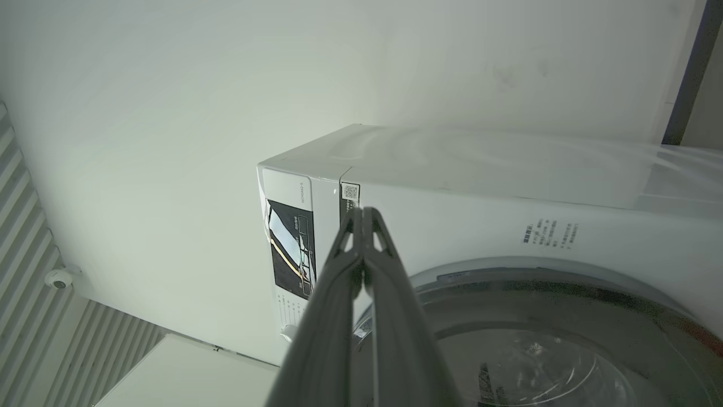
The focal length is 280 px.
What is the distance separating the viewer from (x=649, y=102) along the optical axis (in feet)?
2.230

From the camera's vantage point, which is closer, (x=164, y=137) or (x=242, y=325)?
(x=164, y=137)

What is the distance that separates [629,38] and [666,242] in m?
0.688

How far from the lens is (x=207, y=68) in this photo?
3.303 feet

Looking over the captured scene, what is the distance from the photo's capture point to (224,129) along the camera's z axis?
1.075 metres

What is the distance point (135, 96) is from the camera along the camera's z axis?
1139mm

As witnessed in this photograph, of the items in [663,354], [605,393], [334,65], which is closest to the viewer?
[663,354]

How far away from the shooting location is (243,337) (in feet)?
4.866

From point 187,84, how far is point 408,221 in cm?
111.7

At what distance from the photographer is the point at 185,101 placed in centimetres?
108.0

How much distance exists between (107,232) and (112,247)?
8.9cm

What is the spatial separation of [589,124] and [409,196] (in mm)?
735

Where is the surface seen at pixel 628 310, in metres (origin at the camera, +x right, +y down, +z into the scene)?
(0.257, 0.105, 0.253)

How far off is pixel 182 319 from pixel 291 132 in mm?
1345

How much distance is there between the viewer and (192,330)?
159.8 cm

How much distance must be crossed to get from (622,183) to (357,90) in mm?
721

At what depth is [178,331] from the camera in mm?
1647

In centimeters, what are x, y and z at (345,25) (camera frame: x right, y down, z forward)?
(-3.9, -52.4, 83.1)

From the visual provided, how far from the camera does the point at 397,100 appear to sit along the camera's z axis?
862mm

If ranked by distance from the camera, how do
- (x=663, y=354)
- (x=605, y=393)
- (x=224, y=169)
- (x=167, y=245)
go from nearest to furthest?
(x=663, y=354) → (x=605, y=393) → (x=224, y=169) → (x=167, y=245)

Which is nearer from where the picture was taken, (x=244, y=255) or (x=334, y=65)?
(x=334, y=65)

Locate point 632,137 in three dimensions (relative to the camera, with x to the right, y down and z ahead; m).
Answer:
(0.735, -0.170, 0.716)

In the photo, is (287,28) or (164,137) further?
(164,137)
